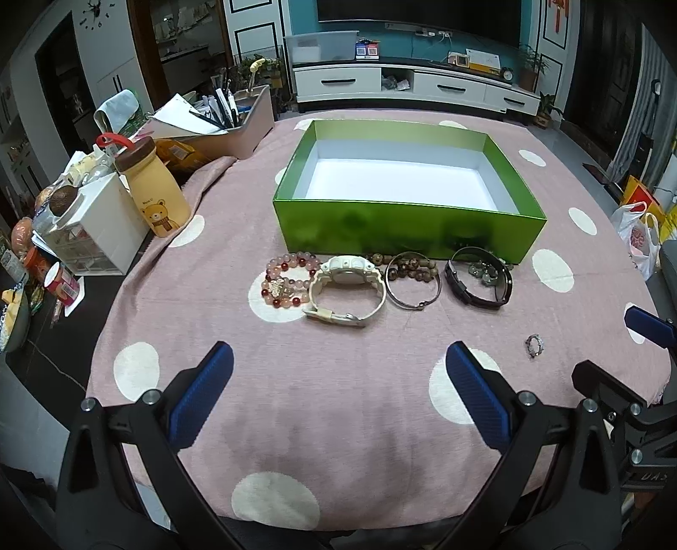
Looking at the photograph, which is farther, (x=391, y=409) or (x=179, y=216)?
(x=179, y=216)

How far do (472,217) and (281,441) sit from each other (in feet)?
0.829

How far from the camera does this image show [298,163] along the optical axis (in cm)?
29.1

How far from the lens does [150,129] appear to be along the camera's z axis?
28.0 cm

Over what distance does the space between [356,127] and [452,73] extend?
5.755 feet

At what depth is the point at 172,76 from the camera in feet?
5.983

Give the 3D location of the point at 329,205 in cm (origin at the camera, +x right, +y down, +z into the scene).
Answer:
(-0.8, -6.1, 22.3)

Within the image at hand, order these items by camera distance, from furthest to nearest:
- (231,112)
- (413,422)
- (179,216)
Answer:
(231,112) → (179,216) → (413,422)

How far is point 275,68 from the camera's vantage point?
138.3cm

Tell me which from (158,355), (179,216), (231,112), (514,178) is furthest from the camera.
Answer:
(231,112)

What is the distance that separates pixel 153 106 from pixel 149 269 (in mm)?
2549

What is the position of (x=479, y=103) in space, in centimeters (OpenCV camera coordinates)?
(110.2, -132.7, 148.4)

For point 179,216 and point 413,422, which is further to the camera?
point 179,216

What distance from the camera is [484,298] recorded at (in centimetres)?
23.7

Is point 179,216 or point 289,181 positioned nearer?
point 289,181

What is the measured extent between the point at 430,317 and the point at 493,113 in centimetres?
223.0

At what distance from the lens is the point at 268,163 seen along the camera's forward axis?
1.338 ft

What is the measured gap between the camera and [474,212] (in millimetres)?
208

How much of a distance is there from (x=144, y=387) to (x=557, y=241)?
543 mm

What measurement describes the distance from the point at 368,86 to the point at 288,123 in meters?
1.408

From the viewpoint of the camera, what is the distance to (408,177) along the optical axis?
35.6 centimetres

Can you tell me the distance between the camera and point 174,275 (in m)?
0.277

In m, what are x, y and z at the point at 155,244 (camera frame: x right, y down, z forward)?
(-0.259, -0.042, 0.301)
